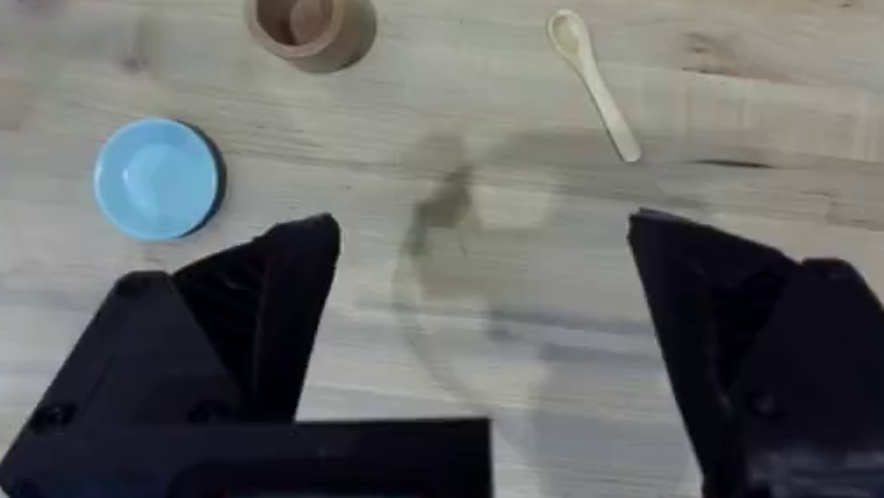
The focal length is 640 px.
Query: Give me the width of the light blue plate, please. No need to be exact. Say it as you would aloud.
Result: eighty-one millimetres
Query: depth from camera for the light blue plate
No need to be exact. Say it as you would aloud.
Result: four hundred eighteen millimetres
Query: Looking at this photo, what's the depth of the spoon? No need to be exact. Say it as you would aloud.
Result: four hundred twenty-six millimetres
